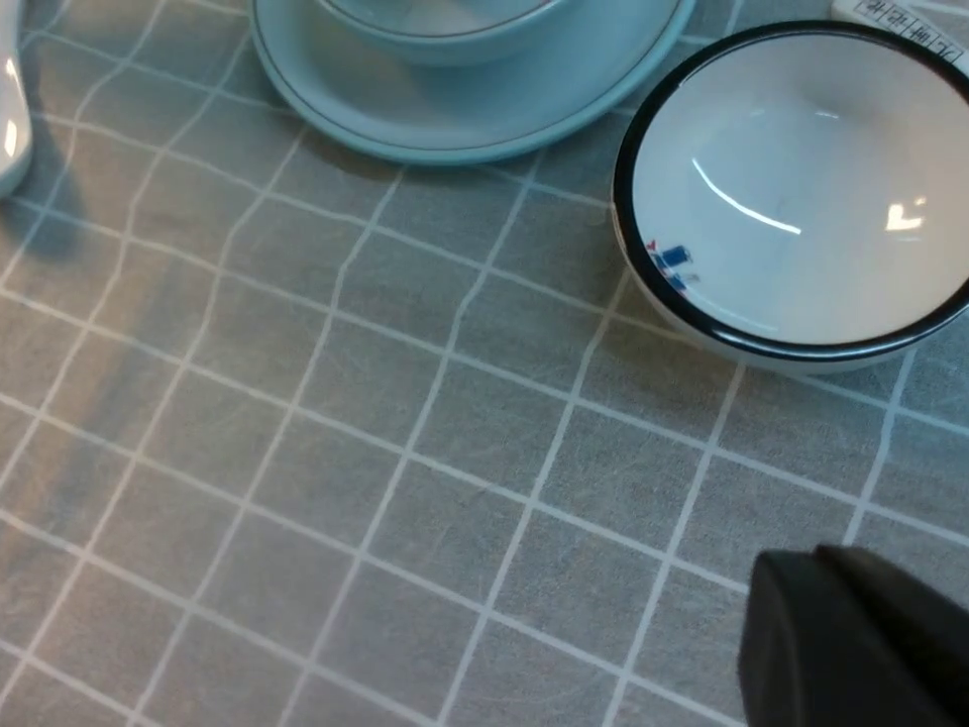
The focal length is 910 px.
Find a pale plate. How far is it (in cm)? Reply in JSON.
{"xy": [412, 114], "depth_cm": 35.6}
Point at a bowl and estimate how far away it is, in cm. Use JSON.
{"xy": [816, 183], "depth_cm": 30.1}
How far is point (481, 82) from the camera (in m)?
0.353
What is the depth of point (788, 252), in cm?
29.7
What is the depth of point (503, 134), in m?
0.344
